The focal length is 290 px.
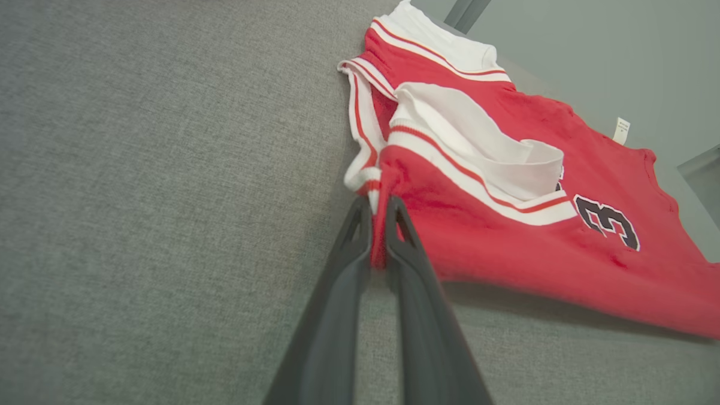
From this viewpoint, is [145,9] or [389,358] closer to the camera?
[389,358]

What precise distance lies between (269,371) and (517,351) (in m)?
0.138

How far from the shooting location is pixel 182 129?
0.149 m

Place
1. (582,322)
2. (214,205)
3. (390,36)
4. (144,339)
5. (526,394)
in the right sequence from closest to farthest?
(144,339) → (214,205) → (526,394) → (582,322) → (390,36)

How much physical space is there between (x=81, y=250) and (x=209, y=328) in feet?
0.194

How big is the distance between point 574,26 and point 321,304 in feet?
2.902

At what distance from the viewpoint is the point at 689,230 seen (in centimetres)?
34.8

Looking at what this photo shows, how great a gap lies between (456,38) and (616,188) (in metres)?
0.233

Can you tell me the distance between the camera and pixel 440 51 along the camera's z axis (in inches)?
10.68

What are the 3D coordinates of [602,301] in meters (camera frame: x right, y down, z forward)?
(0.164, 0.067, 0.191)

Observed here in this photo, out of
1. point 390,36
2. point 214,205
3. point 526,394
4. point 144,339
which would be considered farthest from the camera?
point 390,36

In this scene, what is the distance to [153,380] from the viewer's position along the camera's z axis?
0.367 feet

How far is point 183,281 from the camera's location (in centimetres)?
12.5

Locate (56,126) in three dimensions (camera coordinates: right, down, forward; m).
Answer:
(-0.138, -0.035, 0.128)

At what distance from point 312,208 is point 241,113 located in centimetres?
6.9

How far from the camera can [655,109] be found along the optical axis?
79.2 centimetres

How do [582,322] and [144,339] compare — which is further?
[582,322]

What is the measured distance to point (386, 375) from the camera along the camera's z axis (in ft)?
0.460

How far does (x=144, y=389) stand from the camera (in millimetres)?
110

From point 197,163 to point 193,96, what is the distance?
0.140ft

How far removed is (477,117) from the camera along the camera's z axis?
17.9 cm

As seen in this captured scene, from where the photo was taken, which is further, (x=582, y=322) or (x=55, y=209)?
(x=582, y=322)

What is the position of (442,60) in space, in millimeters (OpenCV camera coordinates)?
(77, -132, 262)
